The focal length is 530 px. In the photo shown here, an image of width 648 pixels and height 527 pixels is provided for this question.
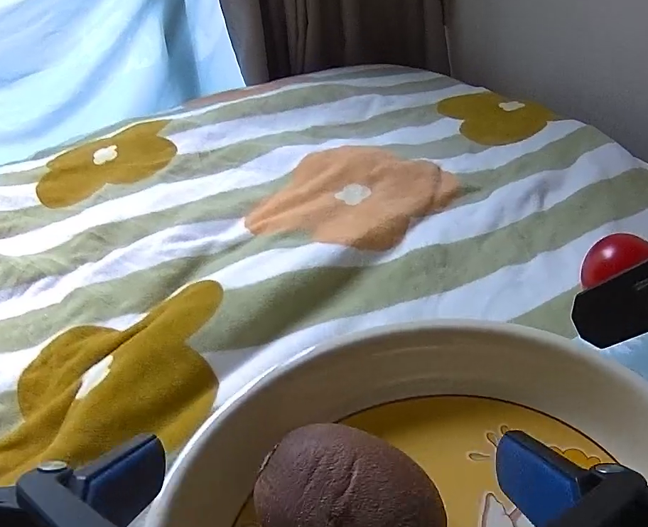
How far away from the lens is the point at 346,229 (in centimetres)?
64.2

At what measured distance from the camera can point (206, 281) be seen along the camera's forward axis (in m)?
0.566

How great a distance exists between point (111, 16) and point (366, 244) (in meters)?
1.024

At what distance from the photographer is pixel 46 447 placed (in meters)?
0.421

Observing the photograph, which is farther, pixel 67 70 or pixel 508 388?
pixel 67 70

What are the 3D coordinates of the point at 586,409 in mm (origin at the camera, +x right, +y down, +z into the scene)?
(105, 56, 186)

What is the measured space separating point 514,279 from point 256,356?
0.287 metres

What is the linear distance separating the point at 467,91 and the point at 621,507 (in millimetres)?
1075

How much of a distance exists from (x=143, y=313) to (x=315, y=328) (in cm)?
20.5

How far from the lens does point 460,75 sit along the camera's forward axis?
1.332 metres

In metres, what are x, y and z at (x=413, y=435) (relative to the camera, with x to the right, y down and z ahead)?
(0.035, 0.067, 0.199)

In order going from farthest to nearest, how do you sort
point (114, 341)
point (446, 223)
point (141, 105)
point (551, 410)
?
1. point (141, 105)
2. point (446, 223)
3. point (114, 341)
4. point (551, 410)

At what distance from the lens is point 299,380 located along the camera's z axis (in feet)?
0.650

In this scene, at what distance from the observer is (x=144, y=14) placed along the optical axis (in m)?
1.217

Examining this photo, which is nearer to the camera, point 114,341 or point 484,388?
point 484,388

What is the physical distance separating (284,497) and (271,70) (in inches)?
52.16

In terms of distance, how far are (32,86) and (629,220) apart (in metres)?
1.320

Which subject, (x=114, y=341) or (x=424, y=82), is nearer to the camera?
(x=114, y=341)

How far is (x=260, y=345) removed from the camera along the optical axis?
0.505m

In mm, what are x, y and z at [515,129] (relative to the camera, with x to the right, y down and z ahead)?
(321, -232, 839)

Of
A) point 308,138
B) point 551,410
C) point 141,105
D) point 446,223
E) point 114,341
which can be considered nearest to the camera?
point 551,410

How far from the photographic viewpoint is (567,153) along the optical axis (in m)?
0.733

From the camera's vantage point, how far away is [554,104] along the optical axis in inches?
42.10
